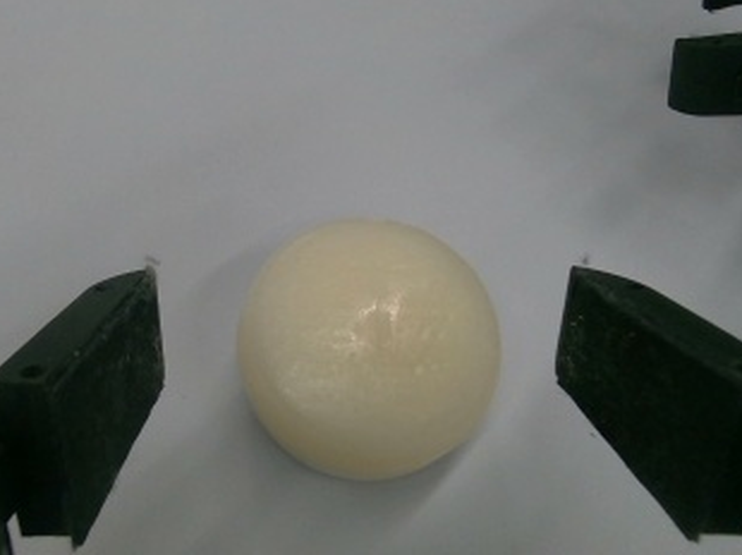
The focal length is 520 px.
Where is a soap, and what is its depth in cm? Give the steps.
Position in the image: (369, 345)
Edges: (238, 350), (501, 350)
Size in the image = 501 - 238 = 263 px
Actual size ≈ 6.5 cm
Depth = focal length * actual size / size in the image = 520 * 6.5 / 263 = 12.9 cm
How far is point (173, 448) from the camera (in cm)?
13.7
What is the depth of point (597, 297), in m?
0.09
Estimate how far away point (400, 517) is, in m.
0.13
